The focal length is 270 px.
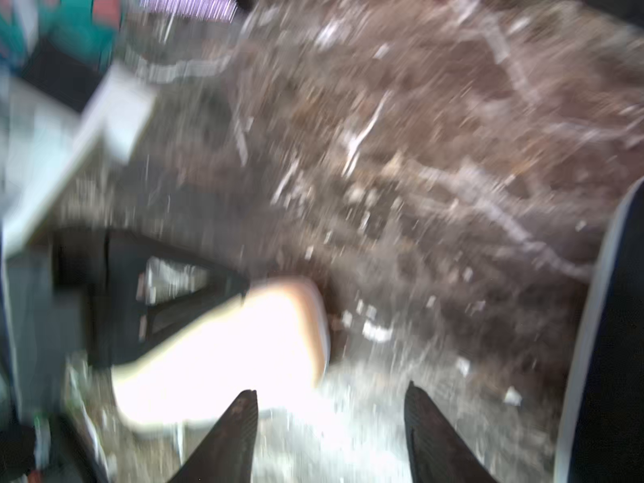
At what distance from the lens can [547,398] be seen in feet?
0.490

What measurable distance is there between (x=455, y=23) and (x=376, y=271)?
0.648 feet

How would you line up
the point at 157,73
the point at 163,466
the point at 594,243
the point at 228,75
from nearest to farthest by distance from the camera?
the point at 594,243
the point at 163,466
the point at 228,75
the point at 157,73

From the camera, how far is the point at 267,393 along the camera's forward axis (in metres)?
0.177

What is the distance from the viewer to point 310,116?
25.9cm

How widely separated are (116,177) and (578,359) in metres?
0.482

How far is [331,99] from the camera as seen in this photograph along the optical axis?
254 millimetres

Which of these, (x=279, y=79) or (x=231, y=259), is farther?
(x=279, y=79)

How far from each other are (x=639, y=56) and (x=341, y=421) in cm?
29.3

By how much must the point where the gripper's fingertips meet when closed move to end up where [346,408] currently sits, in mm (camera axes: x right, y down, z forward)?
(15, 59, 97)

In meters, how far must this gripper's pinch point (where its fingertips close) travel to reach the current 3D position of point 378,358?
0.106

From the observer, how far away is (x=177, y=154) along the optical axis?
32.6 centimetres

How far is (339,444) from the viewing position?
18.8 centimetres

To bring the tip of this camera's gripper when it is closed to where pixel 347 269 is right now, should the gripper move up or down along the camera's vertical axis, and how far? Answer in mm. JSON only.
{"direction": "up", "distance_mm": 32}

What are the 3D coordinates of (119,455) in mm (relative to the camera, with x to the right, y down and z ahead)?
(-199, 196, 264)

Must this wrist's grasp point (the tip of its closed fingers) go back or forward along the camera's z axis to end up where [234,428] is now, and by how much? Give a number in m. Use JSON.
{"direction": "back", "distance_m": 0.021}

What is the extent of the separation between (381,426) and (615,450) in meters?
0.114

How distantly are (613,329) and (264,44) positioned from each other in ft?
1.188

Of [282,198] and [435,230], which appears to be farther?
[282,198]

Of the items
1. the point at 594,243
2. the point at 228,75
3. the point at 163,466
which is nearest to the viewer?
the point at 594,243

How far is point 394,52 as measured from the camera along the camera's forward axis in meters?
0.238

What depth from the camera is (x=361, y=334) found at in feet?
0.649

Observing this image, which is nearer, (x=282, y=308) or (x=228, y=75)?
(x=282, y=308)

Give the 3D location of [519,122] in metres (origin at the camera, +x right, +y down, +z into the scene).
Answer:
(0.137, -0.076, 0.186)

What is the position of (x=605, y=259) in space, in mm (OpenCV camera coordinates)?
(142, 8, 133)

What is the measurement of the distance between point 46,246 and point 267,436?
0.607 feet

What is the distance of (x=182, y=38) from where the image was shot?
0.374 metres
